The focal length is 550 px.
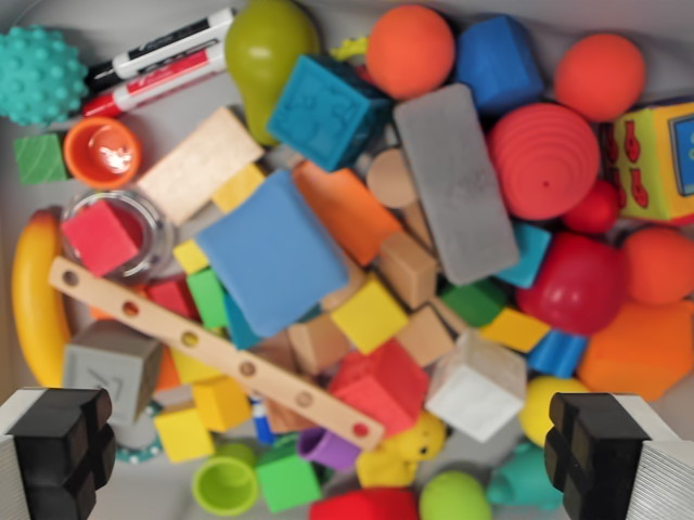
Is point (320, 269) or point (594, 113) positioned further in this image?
point (594, 113)

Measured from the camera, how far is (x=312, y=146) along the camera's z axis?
14.26 inches

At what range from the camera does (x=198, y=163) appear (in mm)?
415

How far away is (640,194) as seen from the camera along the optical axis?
0.417 metres

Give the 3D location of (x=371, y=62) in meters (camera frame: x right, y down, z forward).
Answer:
(0.012, -0.135, 0.373)

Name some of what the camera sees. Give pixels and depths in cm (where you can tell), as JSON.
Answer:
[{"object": "red ridged dome", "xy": [542, 160], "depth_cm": 37.3}, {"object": "blue cushion block", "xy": [271, 255], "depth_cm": 36.4}, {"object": "holed wooden strip", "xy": [213, 352], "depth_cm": 42.4}, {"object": "bin", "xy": [9, 355]}, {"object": "yellow banana", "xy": [39, 293], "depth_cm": 42.4}, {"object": "grey slab", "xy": [455, 184], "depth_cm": 36.4}]

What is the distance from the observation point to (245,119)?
43.0 centimetres

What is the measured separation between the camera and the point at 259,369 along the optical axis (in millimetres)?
422

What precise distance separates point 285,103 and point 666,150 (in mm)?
267

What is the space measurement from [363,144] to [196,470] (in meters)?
0.327

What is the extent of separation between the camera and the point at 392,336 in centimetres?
42.9

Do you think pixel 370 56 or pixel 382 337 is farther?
pixel 382 337

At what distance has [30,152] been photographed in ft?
1.295

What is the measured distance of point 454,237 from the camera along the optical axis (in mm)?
371

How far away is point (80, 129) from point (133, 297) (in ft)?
0.419

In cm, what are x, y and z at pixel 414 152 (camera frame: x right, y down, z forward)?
(3.9, -7.1, 35.9)

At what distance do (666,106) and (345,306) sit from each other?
0.270 m

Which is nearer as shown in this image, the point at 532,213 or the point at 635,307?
the point at 532,213
